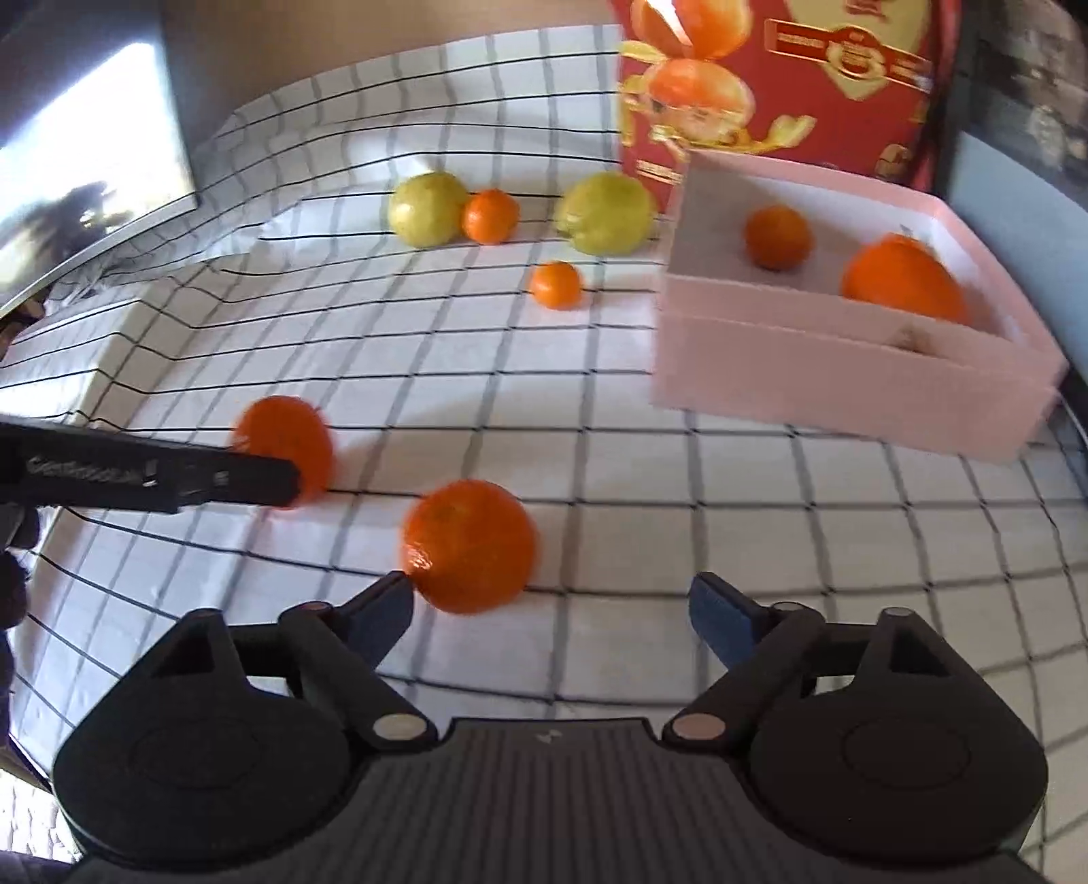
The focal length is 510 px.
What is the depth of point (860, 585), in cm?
15.7
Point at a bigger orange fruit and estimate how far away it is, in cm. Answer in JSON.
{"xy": [893, 271], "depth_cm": 18.7}
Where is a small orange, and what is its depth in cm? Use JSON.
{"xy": [470, 535], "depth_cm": 14.5}
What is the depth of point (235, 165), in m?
0.381
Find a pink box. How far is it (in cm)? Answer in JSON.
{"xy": [749, 342], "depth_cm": 18.4}
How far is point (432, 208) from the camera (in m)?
0.328
